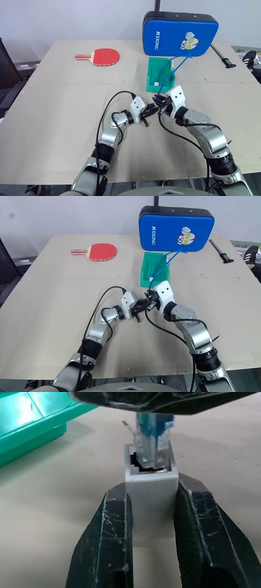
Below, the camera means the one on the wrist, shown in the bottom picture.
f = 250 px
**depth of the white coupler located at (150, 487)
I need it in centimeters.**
8.3 centimeters

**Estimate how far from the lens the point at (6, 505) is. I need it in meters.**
0.129 meters

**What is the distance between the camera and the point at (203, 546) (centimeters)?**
6.2 centimeters

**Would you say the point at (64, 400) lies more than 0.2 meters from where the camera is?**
No

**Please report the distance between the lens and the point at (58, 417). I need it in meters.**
0.152 meters

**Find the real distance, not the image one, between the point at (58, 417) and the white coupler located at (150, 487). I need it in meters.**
0.096 meters

